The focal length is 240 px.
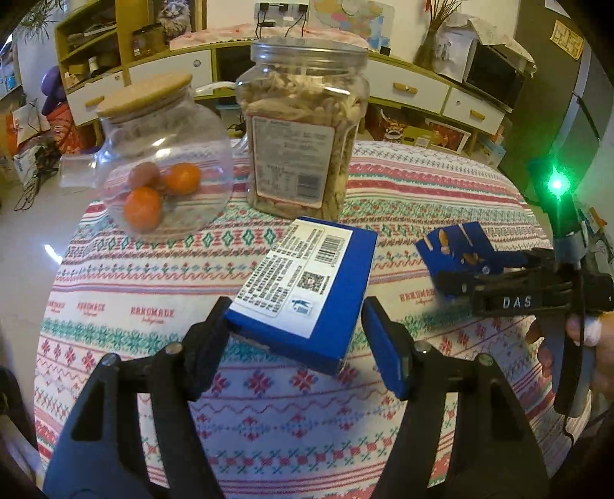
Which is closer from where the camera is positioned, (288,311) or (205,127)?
(288,311)

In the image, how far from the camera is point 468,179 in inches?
11.68

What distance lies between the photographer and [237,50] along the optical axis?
2.154 ft

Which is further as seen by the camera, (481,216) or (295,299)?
(481,216)

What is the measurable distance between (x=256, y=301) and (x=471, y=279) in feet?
0.476

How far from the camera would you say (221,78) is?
2.414ft

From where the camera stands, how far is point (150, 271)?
16.6 cm

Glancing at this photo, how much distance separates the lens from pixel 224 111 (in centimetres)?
83.1

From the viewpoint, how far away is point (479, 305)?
11.9 cm

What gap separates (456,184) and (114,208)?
0.412 meters

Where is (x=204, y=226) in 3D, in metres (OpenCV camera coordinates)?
(-0.081, -0.013, 0.198)

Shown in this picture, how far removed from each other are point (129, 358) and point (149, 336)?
0.081ft

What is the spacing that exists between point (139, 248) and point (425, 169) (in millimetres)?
359

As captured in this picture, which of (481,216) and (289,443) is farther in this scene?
(481,216)

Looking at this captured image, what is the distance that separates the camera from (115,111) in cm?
10.5

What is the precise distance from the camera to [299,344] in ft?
0.285

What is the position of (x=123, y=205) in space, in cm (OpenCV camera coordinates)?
(-14.5, -3.0, 15.8)

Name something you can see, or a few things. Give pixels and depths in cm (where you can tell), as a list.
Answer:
- tall clear jar (302, 127)
- worktop (126, 307): 14.5 cm
- round glass jar (164, 153)
- low cabinet (407, 88): 75.9 cm
- blue box (307, 291): 10.8 cm
